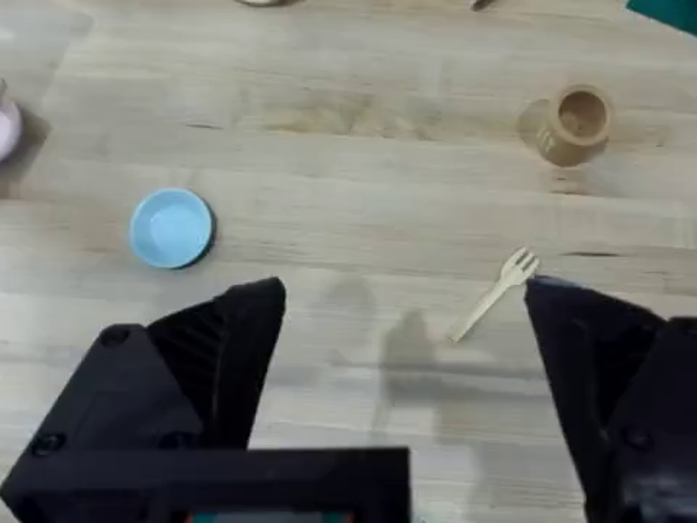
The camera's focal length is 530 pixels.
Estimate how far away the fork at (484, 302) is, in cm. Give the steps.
Real size ≈ 11.4 cm
Edge pixels: (450, 337), (534, 253)
Size in the image = √((534 − 450)² + (337 − 253)²) = 119 px
Distance = focal length × real size ÷ size in the image = 530 × 11.4 ÷ 119 = 50.8 cm
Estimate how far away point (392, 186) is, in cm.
52.5
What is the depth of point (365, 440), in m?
0.487
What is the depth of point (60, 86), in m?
0.550
